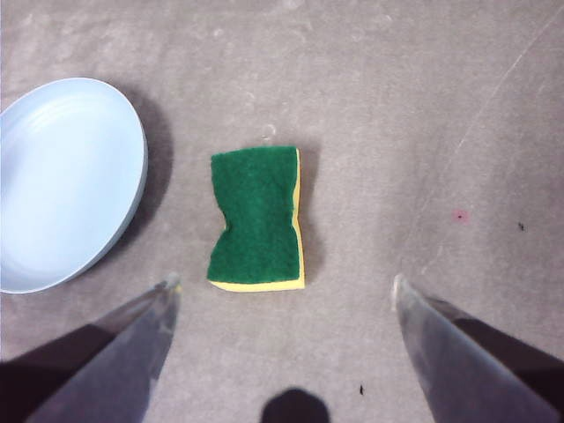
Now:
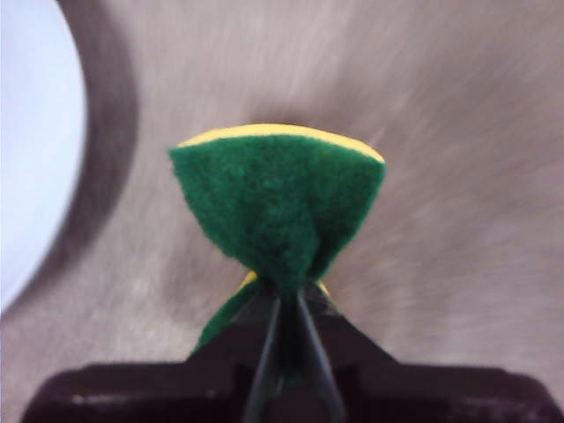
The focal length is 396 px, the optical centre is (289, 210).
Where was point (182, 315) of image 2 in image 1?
[185, 235]
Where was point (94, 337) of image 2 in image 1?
[146, 253]
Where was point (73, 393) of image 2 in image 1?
on the gripper
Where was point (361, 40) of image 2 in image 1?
[262, 91]
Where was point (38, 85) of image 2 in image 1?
[120, 144]
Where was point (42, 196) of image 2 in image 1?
[122, 189]
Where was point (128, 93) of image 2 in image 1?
[159, 141]
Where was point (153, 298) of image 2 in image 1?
[171, 230]
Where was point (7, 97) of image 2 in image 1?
[108, 152]
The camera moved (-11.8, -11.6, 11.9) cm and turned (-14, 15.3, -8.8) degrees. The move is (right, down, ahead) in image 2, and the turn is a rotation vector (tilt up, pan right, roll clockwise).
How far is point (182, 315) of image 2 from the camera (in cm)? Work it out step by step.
In image 1: (185, 235)
Lens distortion: small
Without the rotation = (185, 235) rotated by (14, -15.3, 8.8) degrees = (61, 107)
Parallax in y = 107 − 315 = -208 px
Pixels from centre = 107 − 210 = -103 px
Depth = (focal length × move down − pixels from centre × move ahead) ÷ parallax = (396 × (-11.6) − (-103) × 11.9) ÷ (-208) = (-4593.6 − (-1225.7)) ÷ (-208) = -3367.9 ÷ (-208) = 16.2 cm
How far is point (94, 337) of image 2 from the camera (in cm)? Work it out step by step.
In image 1: (146, 253)
Lens distortion: small
Without the rotation = (146, 253) rotated by (14, -15.3, 8.8) degrees = (10, 119)
Parallax in y = 119 − 337 = -218 px
Pixels from centre = 119 − 210 = -91 px
Depth = (focal length × move down − pixels from centre × move ahead) ÷ parallax = (396 × (-11.6) − (-91) × 11.9) ÷ (-218) = (-4593.6 − (-1082.9)) ÷ (-218) = -3510.7 ÷ (-218) = 16.1 cm
